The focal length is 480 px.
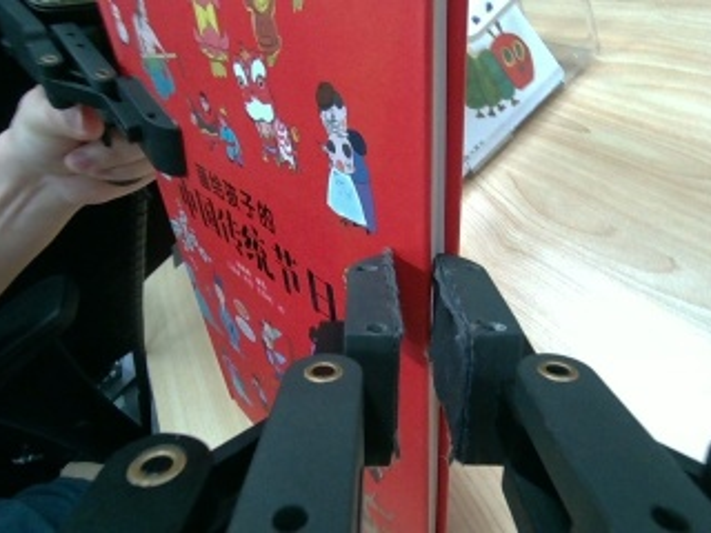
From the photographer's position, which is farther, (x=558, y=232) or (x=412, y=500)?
(x=558, y=232)

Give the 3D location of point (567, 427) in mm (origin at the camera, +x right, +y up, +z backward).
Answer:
(26, -19, -57)

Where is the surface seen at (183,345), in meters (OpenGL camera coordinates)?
(-0.163, -0.075, -0.465)

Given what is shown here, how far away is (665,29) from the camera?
35.7cm

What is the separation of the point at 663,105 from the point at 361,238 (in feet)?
1.03

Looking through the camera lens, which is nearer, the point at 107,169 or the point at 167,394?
the point at 107,169

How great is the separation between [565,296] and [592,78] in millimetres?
197

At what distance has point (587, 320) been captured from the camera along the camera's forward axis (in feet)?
0.87

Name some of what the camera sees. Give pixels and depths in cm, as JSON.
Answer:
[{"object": "book", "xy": [283, 134], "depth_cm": 11.6}, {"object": "caterpillar cover", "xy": [503, 76], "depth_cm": 36.3}]

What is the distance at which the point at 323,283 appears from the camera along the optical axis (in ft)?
0.47

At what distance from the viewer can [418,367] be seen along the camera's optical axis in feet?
0.36

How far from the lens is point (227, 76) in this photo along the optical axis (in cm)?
13.2

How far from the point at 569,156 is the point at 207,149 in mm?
264

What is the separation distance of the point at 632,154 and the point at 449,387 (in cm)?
29.8

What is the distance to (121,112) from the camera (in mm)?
193

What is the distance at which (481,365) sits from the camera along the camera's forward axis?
0.07 m

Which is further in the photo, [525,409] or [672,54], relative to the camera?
[672,54]

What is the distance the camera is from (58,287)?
1.596 feet
